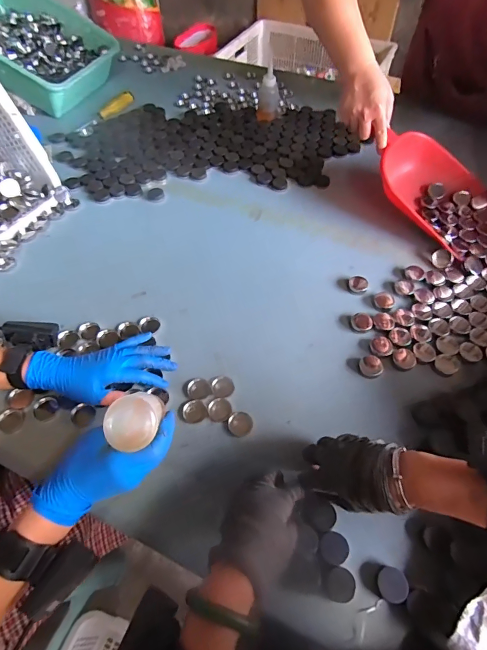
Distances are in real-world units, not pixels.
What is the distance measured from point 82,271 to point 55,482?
40.7 cm

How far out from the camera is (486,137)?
35.61 inches

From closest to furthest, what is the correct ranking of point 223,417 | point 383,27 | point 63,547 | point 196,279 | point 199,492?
point 63,547, point 199,492, point 223,417, point 196,279, point 383,27

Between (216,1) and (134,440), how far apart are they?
2.571 meters

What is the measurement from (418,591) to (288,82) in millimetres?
1176

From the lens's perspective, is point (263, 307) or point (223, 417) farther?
point (263, 307)

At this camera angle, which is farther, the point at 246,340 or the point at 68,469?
the point at 246,340

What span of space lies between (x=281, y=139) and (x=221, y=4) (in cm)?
180.4

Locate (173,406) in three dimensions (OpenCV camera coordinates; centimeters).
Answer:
(-10.1, 11.8, 54.4)

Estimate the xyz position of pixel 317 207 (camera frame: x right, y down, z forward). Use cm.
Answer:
(15.6, -24.7, 78.7)

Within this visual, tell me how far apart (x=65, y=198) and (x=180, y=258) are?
1.005 feet

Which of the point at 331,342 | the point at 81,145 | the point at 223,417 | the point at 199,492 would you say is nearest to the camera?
the point at 199,492

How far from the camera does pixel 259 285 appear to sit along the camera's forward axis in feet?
2.193

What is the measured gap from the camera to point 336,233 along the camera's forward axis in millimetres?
754

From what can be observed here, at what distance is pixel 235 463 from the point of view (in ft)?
1.613

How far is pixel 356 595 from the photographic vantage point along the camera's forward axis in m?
0.414

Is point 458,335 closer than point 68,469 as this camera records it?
No

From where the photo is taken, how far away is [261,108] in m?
0.944

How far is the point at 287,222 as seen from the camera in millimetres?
753

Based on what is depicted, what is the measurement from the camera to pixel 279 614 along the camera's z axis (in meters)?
0.394

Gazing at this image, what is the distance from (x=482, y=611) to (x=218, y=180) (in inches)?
32.19

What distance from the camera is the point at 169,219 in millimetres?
766

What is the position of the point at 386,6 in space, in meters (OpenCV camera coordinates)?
(0.670, -1.489, 1.755)
